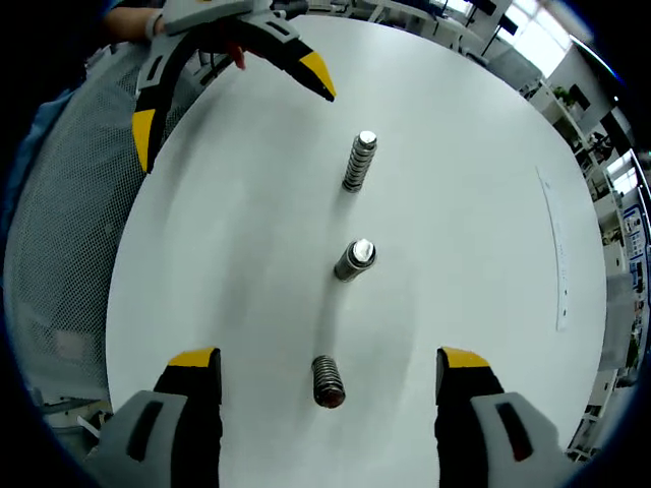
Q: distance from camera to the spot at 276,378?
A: 0.136 m
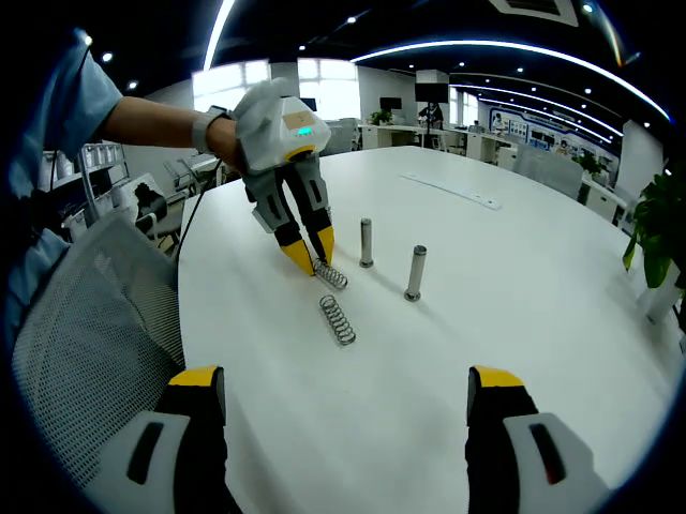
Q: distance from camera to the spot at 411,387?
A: 0.152 m
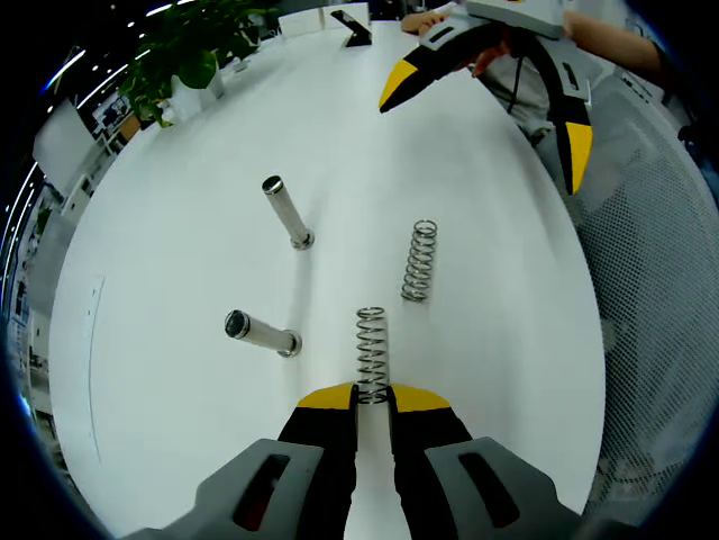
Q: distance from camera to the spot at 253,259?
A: 0.165 m
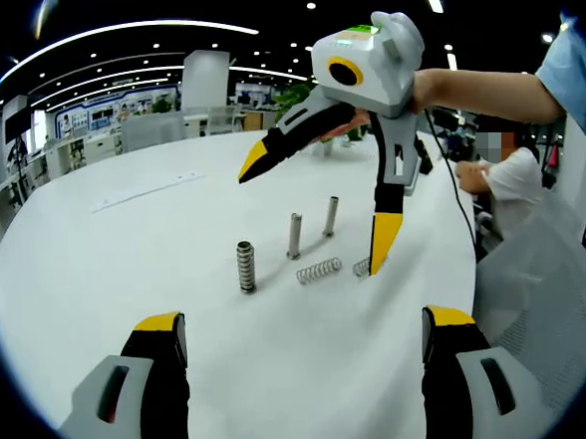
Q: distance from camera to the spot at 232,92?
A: 4.987 m
